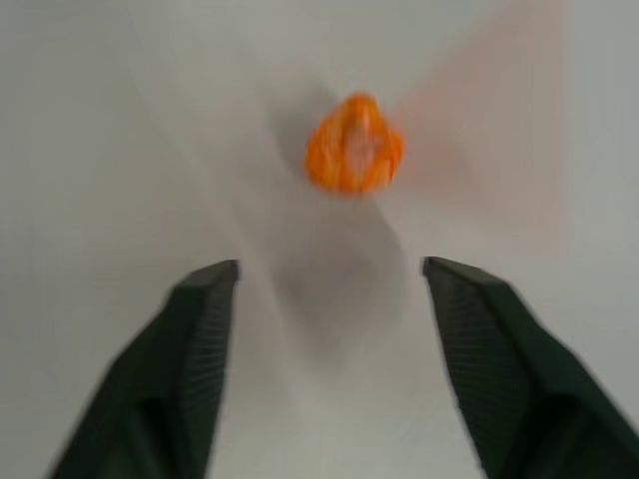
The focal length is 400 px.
### How far apart, point to point, are the orange-yellow lollipop at (354,143) and the spot at pixel (344,346)?
A. 16.2 centimetres B. 5.7 centimetres C. 8.0 centimetres D. 11.4 centimetres
B

### Give me the depth of the orange-yellow lollipop at (354,143).
A. 3.4 centimetres B. 6.2 centimetres C. 19.9 centimetres D. 11.1 centimetres
D

### Can you tell how far the spot at pixel (274,200) is from the camera?
A. 2.8 centimetres B. 24.6 centimetres C. 5.7 centimetres D. 11.9 centimetres
D

### From where this photo was taken, how far away is the spot at pixel (318,358)?
A. 5.9 centimetres B. 10.5 centimetres
B

### Tell me which of the spot at pixel (292,171) and the spot at pixel (226,261) is more distant from the lens.
A. the spot at pixel (292,171) B. the spot at pixel (226,261)
A

### Which is nearer to the camera, would you say: the spot at pixel (430,268) or the spot at pixel (338,201)?
A. the spot at pixel (338,201) B. the spot at pixel (430,268)
B

### Estimate the distance between the camera and the spot at pixel (344,346).
A. 1.6 centimetres B. 10.7 centimetres C. 5.7 centimetres D. 3.0 centimetres
B

